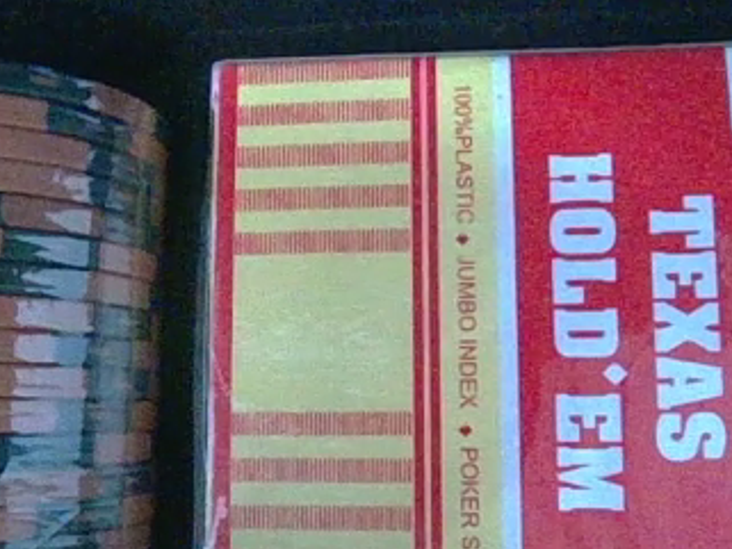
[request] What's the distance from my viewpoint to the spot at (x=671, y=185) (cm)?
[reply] It's 10.0 centimetres away.
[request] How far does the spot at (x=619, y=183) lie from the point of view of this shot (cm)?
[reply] Around 10.0 centimetres.
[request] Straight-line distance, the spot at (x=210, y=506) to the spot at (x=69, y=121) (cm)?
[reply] 4.4 centimetres or so.
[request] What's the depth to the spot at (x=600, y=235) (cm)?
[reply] Roughly 9.9 centimetres from the viewpoint.
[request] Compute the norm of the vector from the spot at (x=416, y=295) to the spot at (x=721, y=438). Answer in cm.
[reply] My estimate is 3.6 centimetres.
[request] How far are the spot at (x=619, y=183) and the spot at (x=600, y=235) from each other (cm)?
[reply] They're about 0.6 centimetres apart.
